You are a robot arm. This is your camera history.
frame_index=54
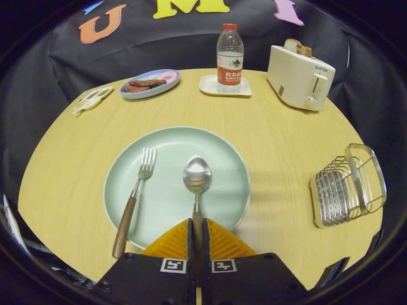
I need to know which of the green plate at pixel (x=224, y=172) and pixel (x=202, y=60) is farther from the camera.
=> pixel (x=202, y=60)
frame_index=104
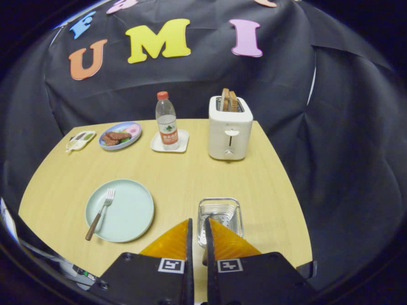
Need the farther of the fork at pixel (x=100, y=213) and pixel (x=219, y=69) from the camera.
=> pixel (x=219, y=69)
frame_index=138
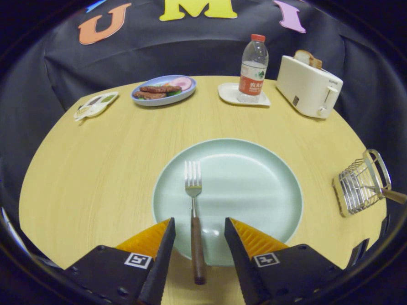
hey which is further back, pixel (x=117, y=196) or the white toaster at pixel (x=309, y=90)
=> the white toaster at pixel (x=309, y=90)
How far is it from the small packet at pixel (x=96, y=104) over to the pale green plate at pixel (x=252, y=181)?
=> 0.545 m
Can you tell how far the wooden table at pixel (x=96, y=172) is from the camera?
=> 0.231 m
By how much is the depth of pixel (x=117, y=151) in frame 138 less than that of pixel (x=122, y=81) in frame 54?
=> 0.249 m
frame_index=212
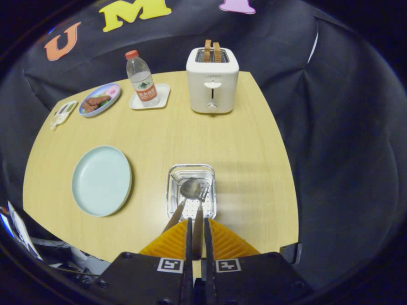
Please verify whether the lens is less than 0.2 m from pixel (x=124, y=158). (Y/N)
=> N
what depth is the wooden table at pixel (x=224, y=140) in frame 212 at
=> 0.374 m
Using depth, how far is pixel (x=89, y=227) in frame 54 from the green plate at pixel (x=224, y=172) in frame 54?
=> 0.253 m
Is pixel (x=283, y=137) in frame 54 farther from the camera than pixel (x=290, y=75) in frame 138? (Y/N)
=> N
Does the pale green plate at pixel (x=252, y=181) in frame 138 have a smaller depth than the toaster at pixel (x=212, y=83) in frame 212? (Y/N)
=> Y
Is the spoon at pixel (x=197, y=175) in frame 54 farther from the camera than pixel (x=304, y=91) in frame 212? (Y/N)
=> N
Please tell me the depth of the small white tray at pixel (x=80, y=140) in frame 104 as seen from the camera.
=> 0.551 m
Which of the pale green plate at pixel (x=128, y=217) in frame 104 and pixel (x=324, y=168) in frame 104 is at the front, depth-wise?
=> the pale green plate at pixel (x=128, y=217) in frame 104
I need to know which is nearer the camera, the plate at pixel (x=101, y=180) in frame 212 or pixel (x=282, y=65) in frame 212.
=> the plate at pixel (x=101, y=180) in frame 212
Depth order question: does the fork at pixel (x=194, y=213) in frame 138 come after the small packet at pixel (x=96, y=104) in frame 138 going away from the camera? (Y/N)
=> N
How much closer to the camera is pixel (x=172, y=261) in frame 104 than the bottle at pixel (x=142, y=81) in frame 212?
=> 0.271 m
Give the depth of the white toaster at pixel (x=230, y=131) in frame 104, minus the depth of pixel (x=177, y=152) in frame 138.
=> 0.107 m
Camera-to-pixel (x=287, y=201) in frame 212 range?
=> 0.292 m
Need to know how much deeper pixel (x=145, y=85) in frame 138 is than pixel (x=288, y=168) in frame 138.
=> 0.225 m
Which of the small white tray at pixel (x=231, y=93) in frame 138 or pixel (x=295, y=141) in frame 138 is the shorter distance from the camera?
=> pixel (x=295, y=141) in frame 138
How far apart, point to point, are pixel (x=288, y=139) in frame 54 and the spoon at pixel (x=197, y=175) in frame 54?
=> 0.198 m
